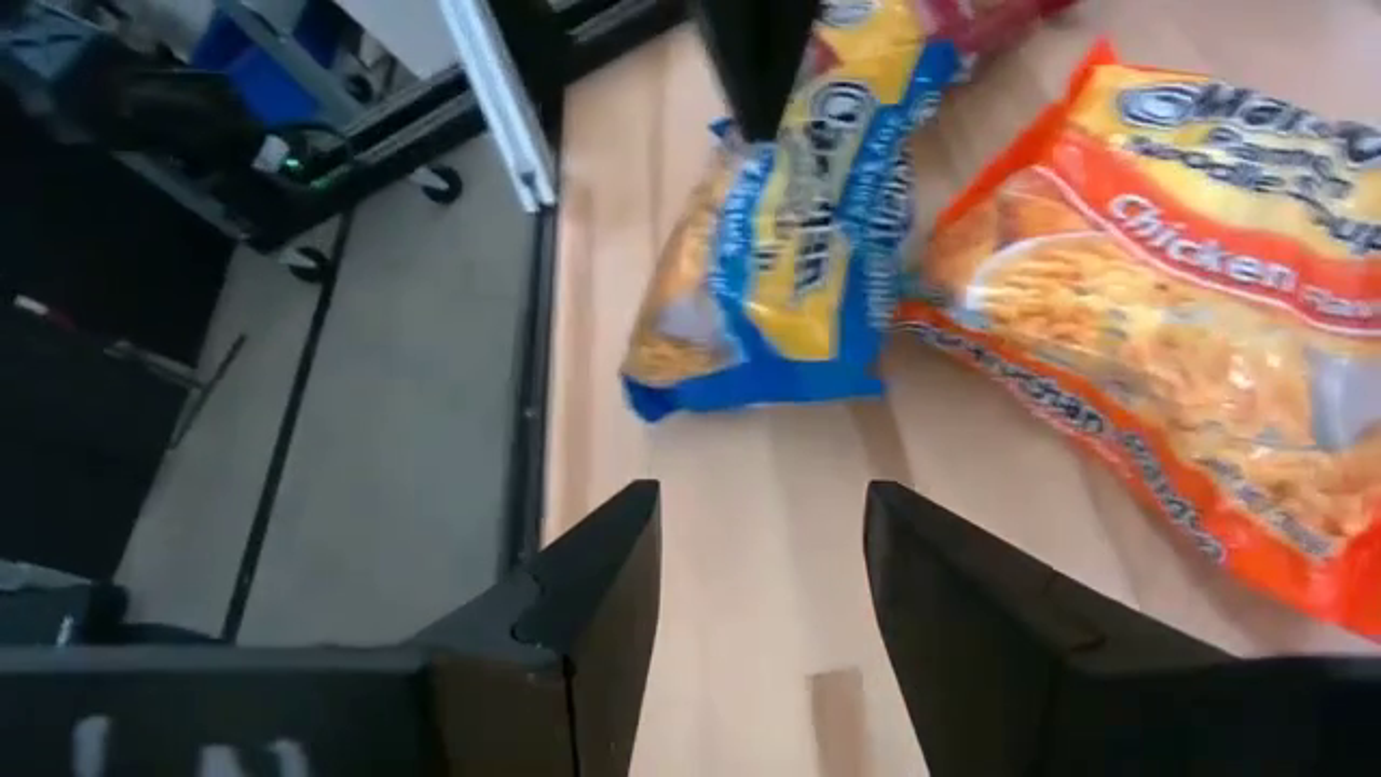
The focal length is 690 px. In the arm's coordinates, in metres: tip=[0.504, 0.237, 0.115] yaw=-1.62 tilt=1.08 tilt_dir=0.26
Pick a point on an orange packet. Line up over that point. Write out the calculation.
Orange packet: pixel (1166, 324)
Spot straight below the gripper: (938, 670)
Error right in the image ~ 0.077 m
Error up in the image ~ 0.063 m
Image right, in the arm's axes = (cos(yaw), sin(yaw)) = (cos(-1.62), sin(-1.62)) = (-0.049, -0.999)
Image up, in the arm's axes = (-sin(yaw), cos(yaw)) = (0.999, -0.049)
Move = error right * image right + error up * image up = 0.077 * (-0.049, -0.999) + 0.063 * (0.999, -0.049) = (0.059, -0.080) m
Goal = tip + move = (0.504, 0.237) + (0.059, -0.080) = (0.563, 0.157) m
Distance to move = sqrt(0.059**2 + (-0.080)**2) = 0.099 m
Lined up already (within 0.02 m)? 0.099 >= 0.02, so no
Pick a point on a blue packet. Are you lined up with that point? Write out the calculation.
Blue packet: pixel (788, 260)
Spot straight below the gripper: (938, 670)
Error right in the image ~ -0.009 m
Error up in the image ~ 0.111 m
Image right, in the arm's axes = (cos(yaw), sin(yaw)) = (cos(-1.62), sin(-1.62)) = (-0.049, -0.999)
Image up, in the arm's axes = (-sin(yaw), cos(yaw)) = (0.999, -0.049)
Move = error right * image right + error up * image up = -0.009 * (-0.049, -0.999) + 0.111 * (0.999, -0.049) = (0.111, 0.004) m
Goal = tip + move = (0.504, 0.237) + (0.111, 0.004) = (0.615, 0.241) m
Distance to move = sqrt(0.111**2 + 0.004**2) = 0.111 m
Lined up (within 0.02 m)? 0.111 >= 0.02, so no
